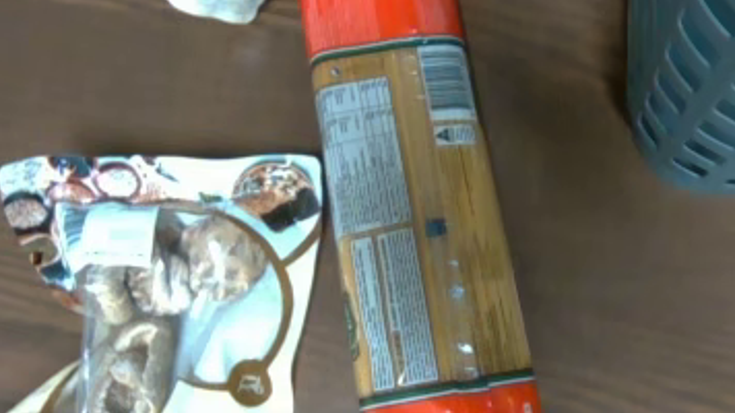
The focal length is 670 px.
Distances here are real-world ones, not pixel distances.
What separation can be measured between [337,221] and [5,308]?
0.19 m

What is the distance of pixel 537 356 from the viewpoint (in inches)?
13.25

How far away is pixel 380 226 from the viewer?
0.33 meters

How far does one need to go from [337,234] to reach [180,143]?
11.6 centimetres

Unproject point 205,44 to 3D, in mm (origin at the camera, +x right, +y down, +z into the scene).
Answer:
(-95, -96, 411)

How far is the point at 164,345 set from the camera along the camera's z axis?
337 millimetres

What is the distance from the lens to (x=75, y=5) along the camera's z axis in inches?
16.89

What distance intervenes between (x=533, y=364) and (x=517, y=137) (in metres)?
0.13

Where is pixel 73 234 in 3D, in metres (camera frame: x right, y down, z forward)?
(-0.138, 0.014, 0.329)

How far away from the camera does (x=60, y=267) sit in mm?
334

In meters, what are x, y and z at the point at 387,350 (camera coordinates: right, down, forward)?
(0.010, 0.067, 0.313)

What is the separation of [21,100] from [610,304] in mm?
355

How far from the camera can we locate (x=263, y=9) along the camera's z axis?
1.360 ft

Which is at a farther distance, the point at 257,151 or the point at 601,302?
the point at 257,151

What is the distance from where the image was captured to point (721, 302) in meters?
0.33

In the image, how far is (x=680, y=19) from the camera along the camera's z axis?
0.756 ft

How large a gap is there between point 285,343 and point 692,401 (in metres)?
0.21

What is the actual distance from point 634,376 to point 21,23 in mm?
410

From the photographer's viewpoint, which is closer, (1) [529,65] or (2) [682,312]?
(2) [682,312]

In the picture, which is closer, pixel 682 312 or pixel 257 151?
pixel 682 312

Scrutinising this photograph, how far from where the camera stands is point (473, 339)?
0.31 metres
